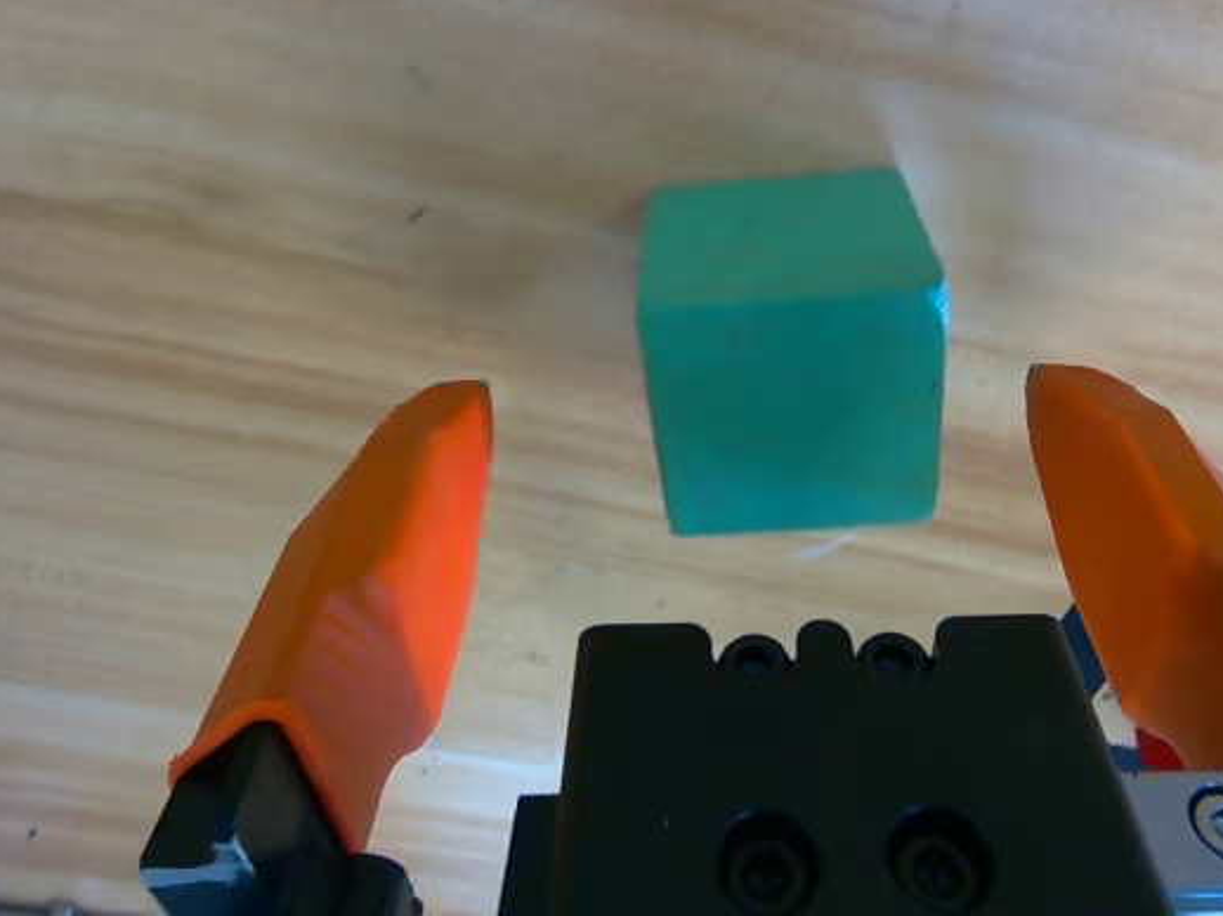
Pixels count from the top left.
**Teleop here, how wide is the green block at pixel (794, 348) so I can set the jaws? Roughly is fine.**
roughly 39 mm

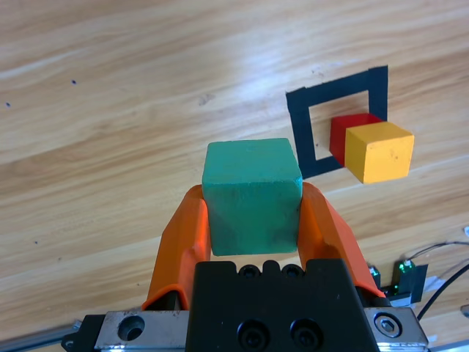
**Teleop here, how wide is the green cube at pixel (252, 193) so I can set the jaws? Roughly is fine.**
roughly 43 mm

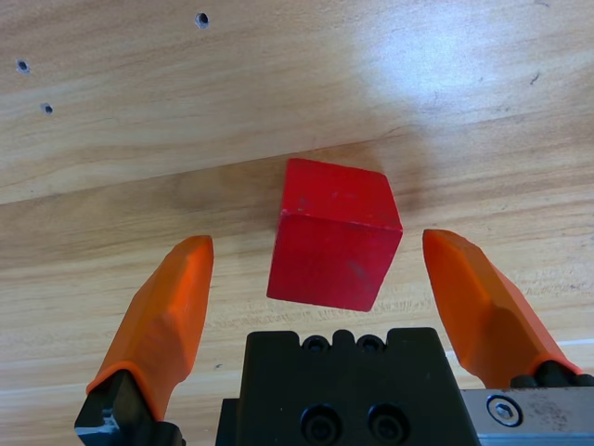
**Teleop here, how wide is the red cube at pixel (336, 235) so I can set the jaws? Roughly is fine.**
roughly 40 mm

